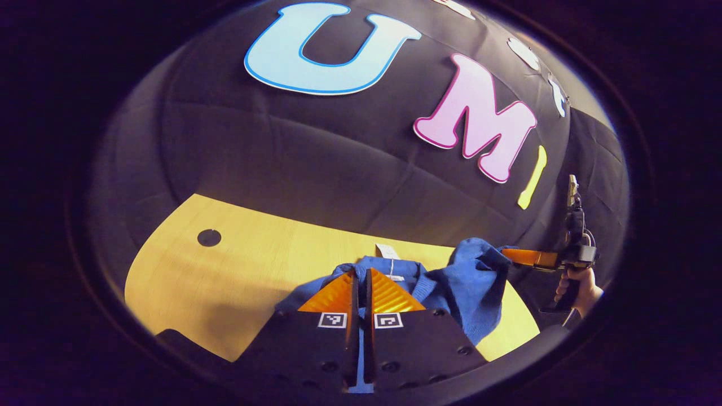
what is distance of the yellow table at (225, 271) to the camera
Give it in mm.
about 274mm
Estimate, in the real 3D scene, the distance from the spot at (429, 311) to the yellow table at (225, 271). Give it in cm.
about 38.4cm
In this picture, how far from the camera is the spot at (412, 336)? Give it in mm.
about 55mm
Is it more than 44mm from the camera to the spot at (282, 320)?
yes
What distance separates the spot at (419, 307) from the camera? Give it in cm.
about 8.4cm
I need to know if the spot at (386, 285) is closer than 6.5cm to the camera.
no
